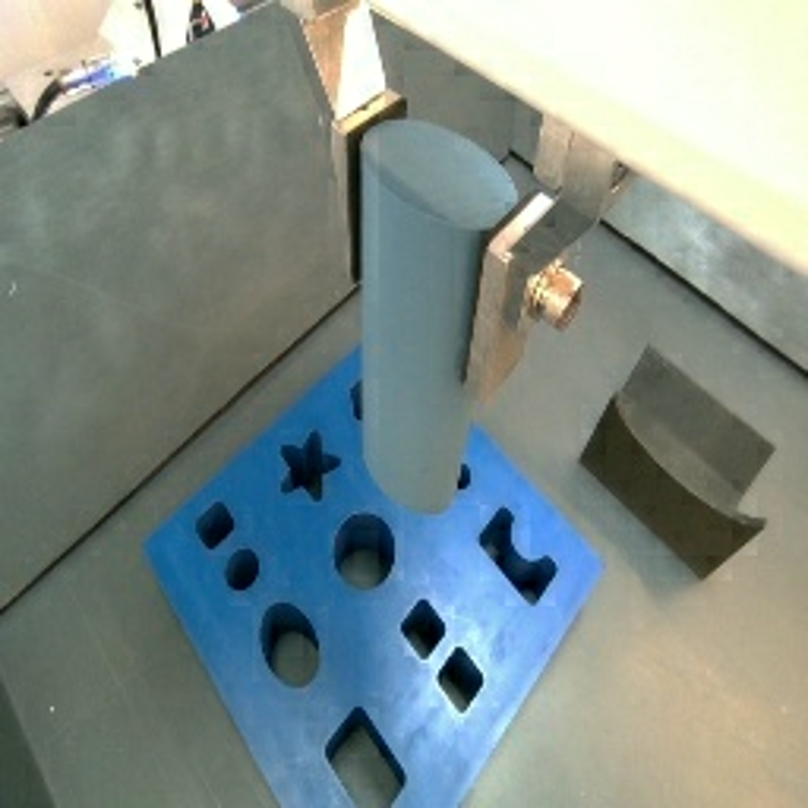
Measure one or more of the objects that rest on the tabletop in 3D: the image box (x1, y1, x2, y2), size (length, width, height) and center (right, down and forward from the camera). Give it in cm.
- dark gray curved block: [581, 347, 773, 578], [11.9, 11.8, 6.3], [23.5, 2.4, 41.6] cm

